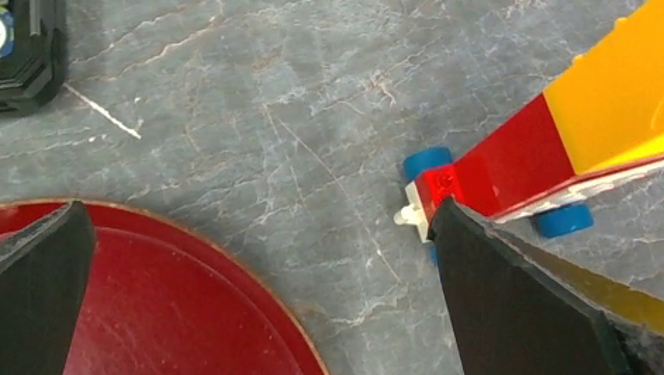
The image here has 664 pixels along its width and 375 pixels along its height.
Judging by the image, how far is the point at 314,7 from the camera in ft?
1.228

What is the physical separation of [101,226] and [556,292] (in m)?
0.275

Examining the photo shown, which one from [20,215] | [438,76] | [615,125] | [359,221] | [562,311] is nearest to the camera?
[562,311]

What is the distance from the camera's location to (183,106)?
1.143ft

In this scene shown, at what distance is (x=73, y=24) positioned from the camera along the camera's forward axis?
0.351m

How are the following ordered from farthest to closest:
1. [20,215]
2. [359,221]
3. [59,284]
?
1. [359,221]
2. [20,215]
3. [59,284]

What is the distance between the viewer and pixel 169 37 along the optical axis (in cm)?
35.7

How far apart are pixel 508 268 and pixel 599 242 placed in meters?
0.280

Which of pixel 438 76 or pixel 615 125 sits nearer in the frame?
pixel 615 125

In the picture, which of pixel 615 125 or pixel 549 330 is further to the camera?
pixel 615 125

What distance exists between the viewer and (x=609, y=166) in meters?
0.206

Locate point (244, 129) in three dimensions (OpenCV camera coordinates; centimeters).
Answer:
(-5.2, -3.4, 35.0)

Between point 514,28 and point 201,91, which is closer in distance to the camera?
point 201,91

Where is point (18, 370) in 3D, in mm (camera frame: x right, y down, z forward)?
(-55, 32, 103)

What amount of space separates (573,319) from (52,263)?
93mm

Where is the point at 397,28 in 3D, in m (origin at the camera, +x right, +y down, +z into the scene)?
(0.040, -0.099, 0.378)

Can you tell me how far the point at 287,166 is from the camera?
0.348m

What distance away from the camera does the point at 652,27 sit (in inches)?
6.38

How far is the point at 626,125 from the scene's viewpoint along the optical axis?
7.22 inches

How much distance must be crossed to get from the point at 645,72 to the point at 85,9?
309 millimetres

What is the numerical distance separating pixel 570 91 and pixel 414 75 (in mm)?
173

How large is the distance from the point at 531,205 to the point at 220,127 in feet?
0.574

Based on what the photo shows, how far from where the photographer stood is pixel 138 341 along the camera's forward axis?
31.3 centimetres
